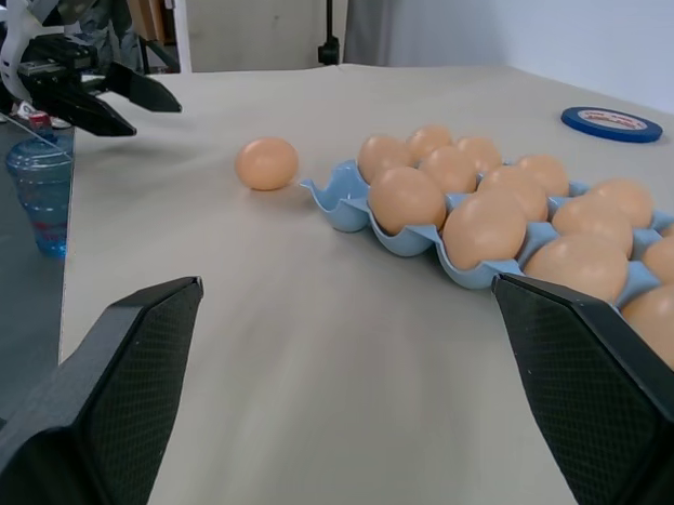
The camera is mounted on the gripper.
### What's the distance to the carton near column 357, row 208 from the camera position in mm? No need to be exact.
~271 mm

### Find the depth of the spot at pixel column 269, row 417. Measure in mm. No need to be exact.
~173 mm

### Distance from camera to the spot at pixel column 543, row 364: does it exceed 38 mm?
Yep

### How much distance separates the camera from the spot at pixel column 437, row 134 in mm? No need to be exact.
~315 mm

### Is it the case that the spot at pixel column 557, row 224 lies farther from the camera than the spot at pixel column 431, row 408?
Yep

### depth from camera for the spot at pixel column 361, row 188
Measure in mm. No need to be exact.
~297 mm

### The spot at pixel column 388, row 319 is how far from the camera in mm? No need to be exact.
~224 mm

